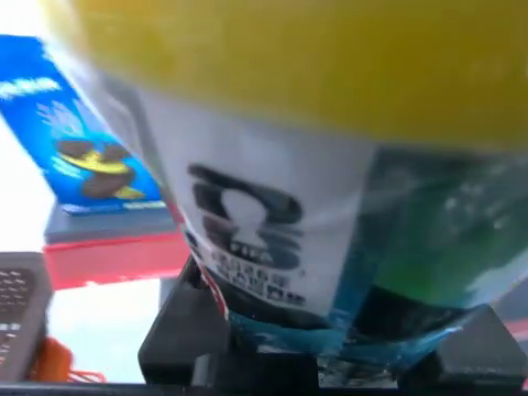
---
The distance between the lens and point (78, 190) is 11.7 in.
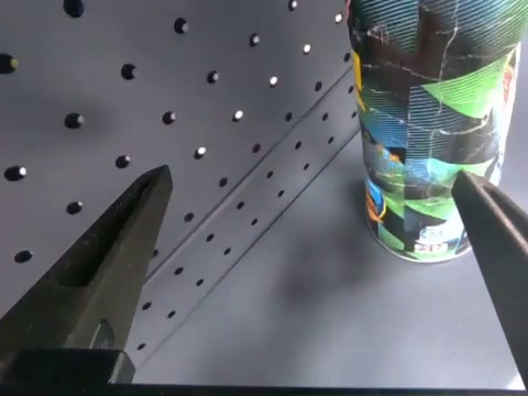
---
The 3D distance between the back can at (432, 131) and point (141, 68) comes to 4.2 in.
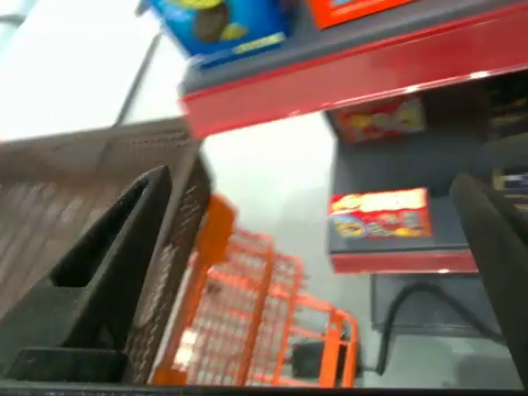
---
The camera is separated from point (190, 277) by 16.3 in.
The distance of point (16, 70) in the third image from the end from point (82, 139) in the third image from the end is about 2.1 in.
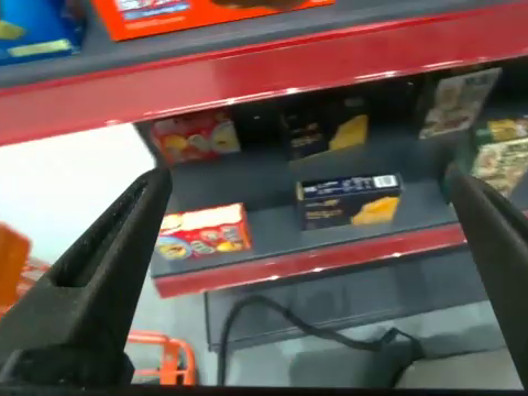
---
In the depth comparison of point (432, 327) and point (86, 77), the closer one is point (86, 77).
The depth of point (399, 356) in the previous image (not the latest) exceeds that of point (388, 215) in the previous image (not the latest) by 14.9 in.
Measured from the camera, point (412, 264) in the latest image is 38.9 in away.
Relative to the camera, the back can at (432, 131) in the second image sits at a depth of 5.1 in.
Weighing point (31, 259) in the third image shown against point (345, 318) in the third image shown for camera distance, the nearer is point (31, 259) in the third image shown.
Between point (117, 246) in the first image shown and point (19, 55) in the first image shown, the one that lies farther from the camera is point (117, 246) in the first image shown.
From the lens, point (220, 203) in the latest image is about 27.2 in away.
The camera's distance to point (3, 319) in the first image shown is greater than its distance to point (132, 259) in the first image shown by 3.4 in.
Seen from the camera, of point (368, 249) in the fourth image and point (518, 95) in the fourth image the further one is point (518, 95) in the fourth image.
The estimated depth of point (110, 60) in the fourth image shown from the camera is 10.4 in.
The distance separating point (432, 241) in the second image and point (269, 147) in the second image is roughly 3.9 in.
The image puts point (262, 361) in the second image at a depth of 8.2 in.
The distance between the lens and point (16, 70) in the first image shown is 9.0 in.
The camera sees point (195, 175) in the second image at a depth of 6.8 in.
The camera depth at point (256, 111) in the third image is 12.2 in.
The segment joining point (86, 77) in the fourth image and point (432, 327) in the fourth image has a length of 40.4 in.
